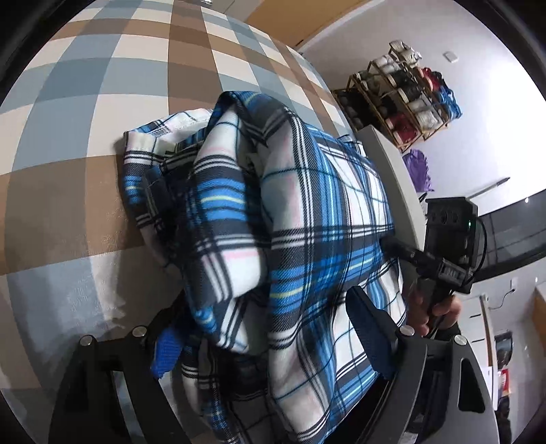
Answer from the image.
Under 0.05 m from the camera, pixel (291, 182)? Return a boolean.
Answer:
false
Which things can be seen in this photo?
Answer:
A plaid garment, a checked surface, dark gripper parts, a hand with a black device, and a rack of colorful items.
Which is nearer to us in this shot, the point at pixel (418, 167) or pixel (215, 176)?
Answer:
pixel (215, 176)
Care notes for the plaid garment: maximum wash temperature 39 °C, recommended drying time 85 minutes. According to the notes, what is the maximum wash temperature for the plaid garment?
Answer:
The maximum wash temperature is 39 °C.
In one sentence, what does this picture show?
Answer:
It shows a bunched-up blue, black and white plaid cloth on a checked surface, seen from above a dark gripper.
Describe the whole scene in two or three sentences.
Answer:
A crumpled plaid garment in blue, black and white lies on a surface with a large checked pattern in brown, grey and white. Dark gripper parts show along the bottom edge, and a hand holding a black device is visible at the right. In the background are a pale wall or floor and a rack holding small colorful items.
